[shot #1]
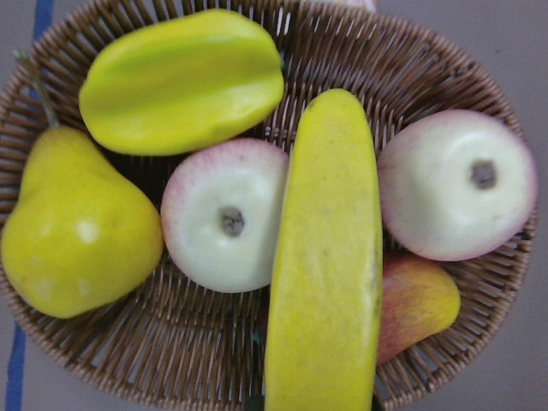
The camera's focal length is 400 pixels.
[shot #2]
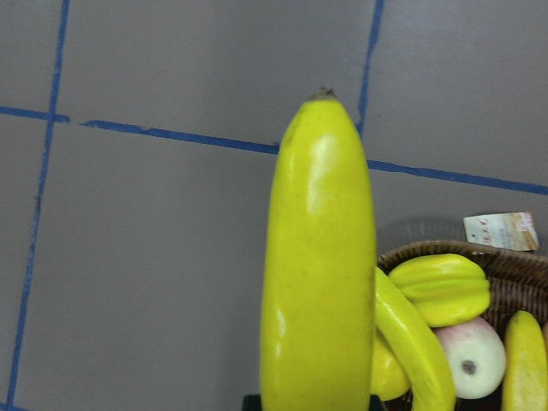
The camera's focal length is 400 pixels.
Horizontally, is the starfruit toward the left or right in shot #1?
Left.
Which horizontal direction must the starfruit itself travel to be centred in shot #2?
Left.
